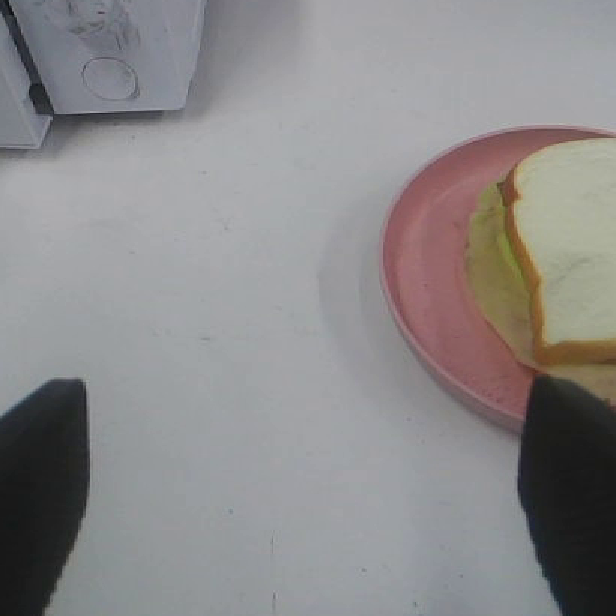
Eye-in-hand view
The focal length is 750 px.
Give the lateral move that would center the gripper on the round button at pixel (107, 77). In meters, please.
Left 0.123 meters.

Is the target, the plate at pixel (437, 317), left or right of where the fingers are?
Right.

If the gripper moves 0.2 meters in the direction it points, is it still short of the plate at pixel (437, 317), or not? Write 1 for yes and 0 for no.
1

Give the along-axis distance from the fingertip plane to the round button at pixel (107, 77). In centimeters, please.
40.4 centimeters.

